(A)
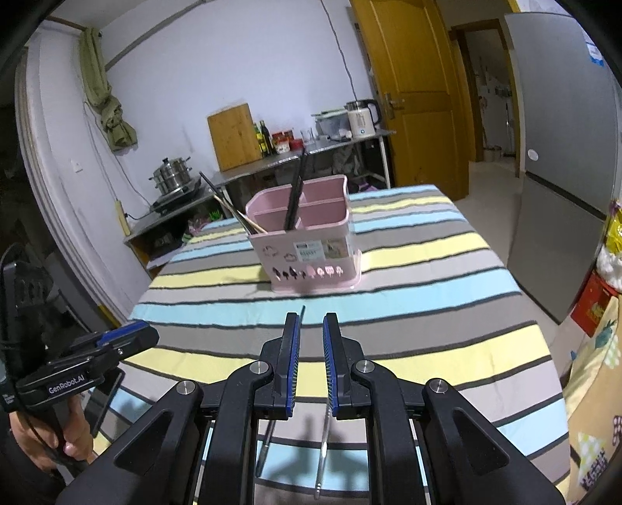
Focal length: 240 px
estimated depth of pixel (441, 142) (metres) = 1.50
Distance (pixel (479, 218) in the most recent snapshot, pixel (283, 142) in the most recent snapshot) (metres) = 1.61
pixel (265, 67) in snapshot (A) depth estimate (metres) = 1.28
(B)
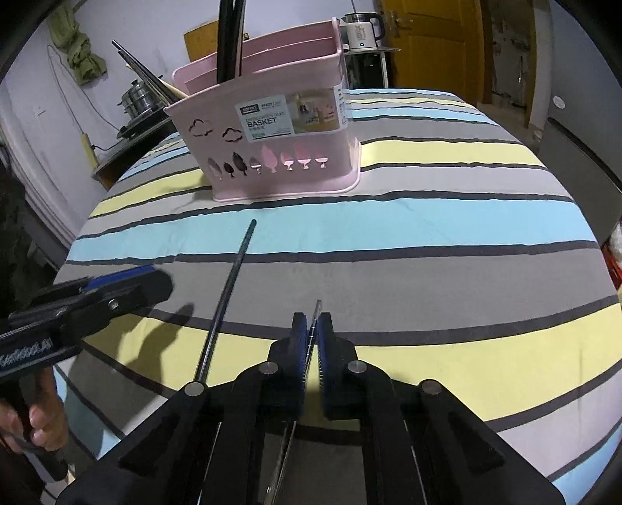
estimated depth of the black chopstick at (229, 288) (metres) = 0.15
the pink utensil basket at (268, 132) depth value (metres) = 0.16
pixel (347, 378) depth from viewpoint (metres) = 0.08
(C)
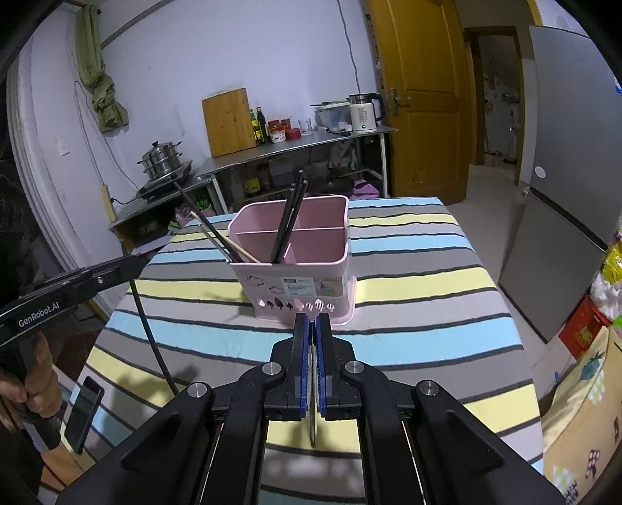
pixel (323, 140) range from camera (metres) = 1.22
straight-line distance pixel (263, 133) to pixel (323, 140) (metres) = 0.48
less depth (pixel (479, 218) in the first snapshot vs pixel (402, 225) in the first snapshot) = pixel (402, 225) in the first snapshot
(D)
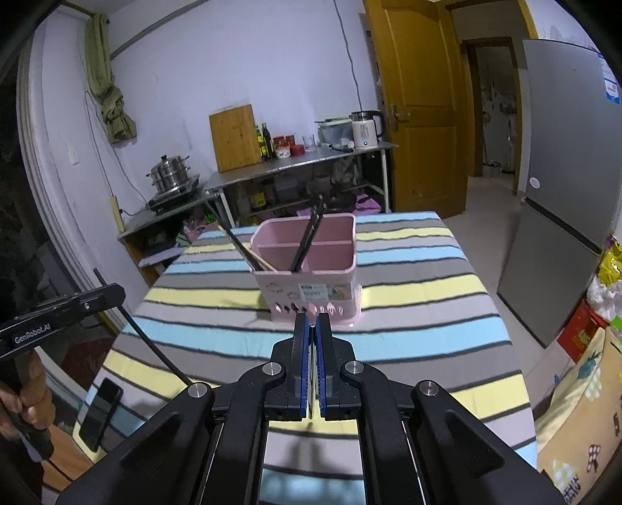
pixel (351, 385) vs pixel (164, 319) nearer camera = pixel (351, 385)
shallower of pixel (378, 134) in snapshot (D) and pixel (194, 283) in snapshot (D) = pixel (194, 283) in snapshot (D)
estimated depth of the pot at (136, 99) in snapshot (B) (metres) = 0.81
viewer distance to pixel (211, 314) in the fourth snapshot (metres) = 0.42
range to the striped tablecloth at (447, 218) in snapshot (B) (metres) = 0.14
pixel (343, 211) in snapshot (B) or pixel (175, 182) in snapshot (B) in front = pixel (343, 211) in snapshot (B)
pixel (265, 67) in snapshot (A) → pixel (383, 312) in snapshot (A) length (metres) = 1.80
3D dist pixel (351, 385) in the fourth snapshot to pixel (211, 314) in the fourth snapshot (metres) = 0.41
